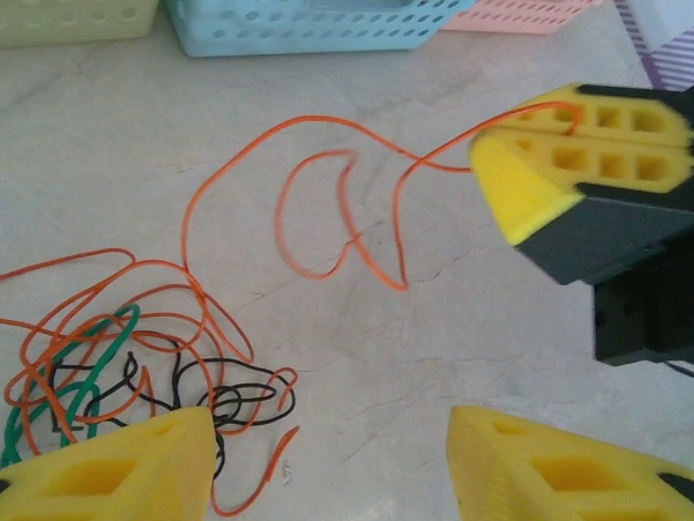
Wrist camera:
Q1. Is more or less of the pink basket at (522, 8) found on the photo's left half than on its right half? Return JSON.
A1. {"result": "less"}

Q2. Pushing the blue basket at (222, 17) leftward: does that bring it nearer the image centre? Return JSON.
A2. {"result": "no"}

